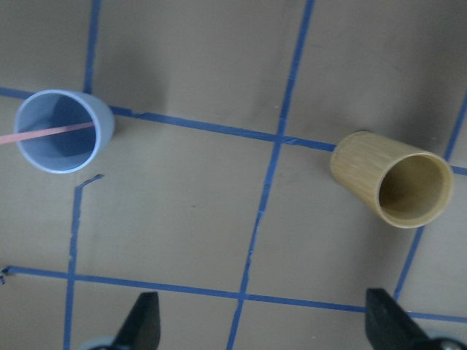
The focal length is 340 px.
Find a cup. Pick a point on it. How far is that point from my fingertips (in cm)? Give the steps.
Where the fingertips would meet: at (260, 299), depth ~ 16.0 cm
Cup: at (401, 180), depth ~ 41.7 cm
Forward = object depth - fingertip depth = 41.7 - 16.0 = 25.7 cm
Right of the fingertips ~ 19.2 cm
Down from the fingertips ~ -5.0 cm
Total distance = sqrt(forward**2 + right**2 + down**2) = sqrt(25.7**2 + 19.2**2 + (-5.0)**2) = 32.5 cm
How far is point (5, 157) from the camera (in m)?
0.43
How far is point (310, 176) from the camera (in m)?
0.46
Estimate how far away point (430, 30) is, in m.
0.42
